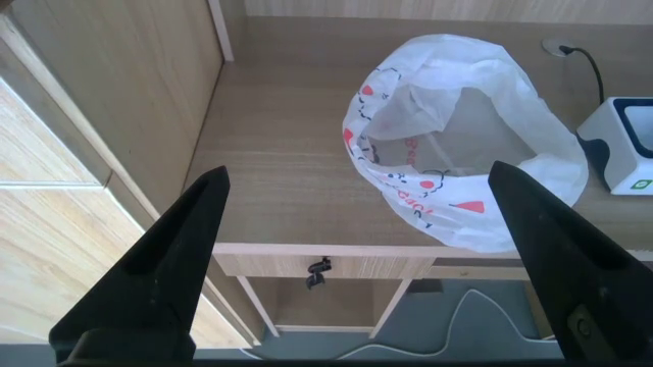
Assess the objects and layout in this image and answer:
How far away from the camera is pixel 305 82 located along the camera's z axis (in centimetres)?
53.6

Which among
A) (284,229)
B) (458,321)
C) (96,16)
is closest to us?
(96,16)

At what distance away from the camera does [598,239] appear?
0.08 metres

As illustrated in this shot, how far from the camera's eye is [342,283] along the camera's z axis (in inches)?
37.34

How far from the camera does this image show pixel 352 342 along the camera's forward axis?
0.98 meters

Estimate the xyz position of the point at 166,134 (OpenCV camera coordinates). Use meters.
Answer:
(-0.178, -0.065, 0.377)

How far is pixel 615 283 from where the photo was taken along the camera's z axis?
7.3cm

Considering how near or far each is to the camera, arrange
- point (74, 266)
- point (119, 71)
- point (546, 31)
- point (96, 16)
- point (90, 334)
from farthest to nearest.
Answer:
point (546, 31)
point (74, 266)
point (119, 71)
point (96, 16)
point (90, 334)

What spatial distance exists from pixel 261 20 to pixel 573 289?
26.47 inches

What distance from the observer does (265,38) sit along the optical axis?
0.60 metres

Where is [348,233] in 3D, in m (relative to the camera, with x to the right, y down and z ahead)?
(0.027, 0.049, 0.389)

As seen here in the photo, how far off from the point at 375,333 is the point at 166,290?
95.2 cm

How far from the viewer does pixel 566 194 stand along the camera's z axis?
0.30 meters

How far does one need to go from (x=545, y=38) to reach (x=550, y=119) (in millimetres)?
309

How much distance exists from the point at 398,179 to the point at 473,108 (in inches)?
10.73

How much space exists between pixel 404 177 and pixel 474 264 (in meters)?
0.23

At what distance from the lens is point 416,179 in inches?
11.38

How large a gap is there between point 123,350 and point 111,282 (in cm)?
1.7

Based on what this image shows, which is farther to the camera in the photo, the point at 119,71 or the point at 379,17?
the point at 379,17

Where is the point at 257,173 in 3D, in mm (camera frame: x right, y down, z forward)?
(-87, -23, 434)

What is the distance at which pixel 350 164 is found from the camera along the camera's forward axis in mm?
445

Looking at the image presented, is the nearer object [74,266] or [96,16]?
[96,16]
